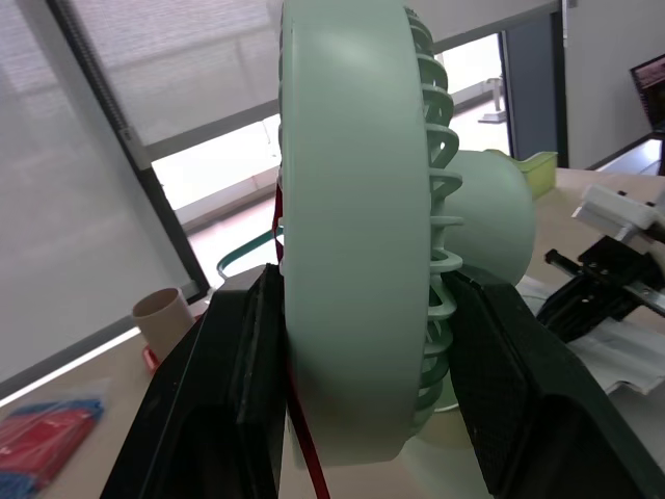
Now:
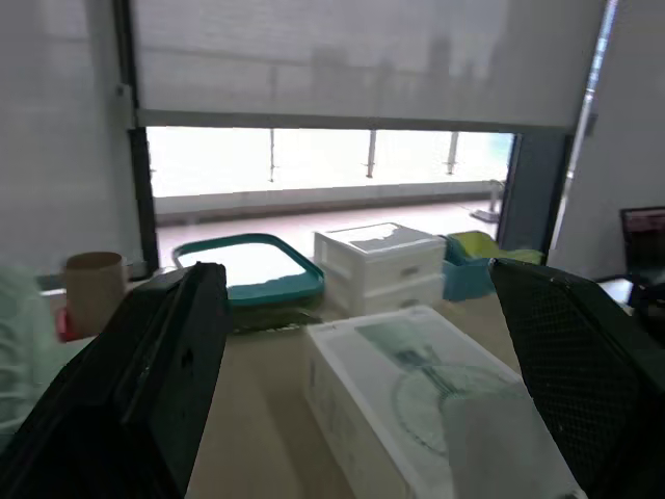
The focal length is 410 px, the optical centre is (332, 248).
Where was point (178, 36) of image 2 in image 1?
[140, 57]
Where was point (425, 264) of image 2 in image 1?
hidden
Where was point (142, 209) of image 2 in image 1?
[169, 228]
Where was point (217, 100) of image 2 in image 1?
[198, 103]
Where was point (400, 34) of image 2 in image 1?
out of view
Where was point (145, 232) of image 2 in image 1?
[180, 247]
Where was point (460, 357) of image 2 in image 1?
hidden
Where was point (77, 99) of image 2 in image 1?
[76, 151]
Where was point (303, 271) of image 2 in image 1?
hidden
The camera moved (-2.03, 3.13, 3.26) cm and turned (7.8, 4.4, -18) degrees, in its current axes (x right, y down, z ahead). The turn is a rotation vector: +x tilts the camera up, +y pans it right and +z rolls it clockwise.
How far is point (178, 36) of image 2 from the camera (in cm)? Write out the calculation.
In image 1: (140, 57)
Lens distortion: small
With the camera's turn undone = (140, 57) rotated by (-7.8, -4.4, 18) degrees = (173, 63)
Shift in y = 63 − 36 = 27 px
Pixels from centre = 63 − 248 = -185 px
Depth = (focal length × move down − pixels from centre × move ahead) ÷ shift = (410 × 3.13 − (-185) × 3.26) ÷ 27 = (1283.3 − (-603.1)) ÷ 27 = 1886.4 ÷ 27 = 69.9 cm
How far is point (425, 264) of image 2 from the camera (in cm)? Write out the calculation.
In image 1: hidden, so can't triangulate
Estimated depth ≈ 61.1 cm
